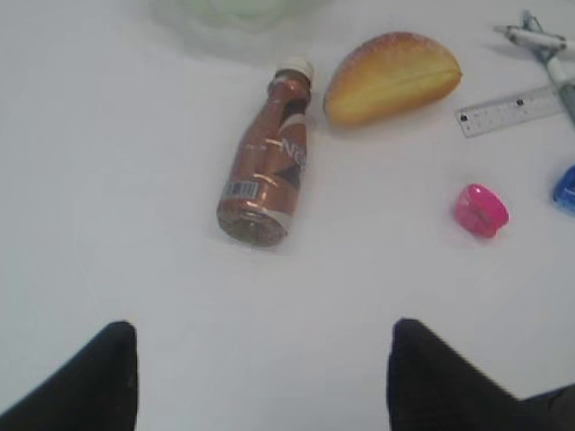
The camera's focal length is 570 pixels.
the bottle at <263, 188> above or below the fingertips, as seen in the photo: above
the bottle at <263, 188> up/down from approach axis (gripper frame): down by 2.4 inches
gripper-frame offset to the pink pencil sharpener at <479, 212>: right by 6.5 inches, down by 3.2 inches, forward by 11.9 inches
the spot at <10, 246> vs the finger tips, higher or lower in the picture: higher
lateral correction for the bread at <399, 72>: right
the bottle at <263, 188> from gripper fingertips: 11.8 inches
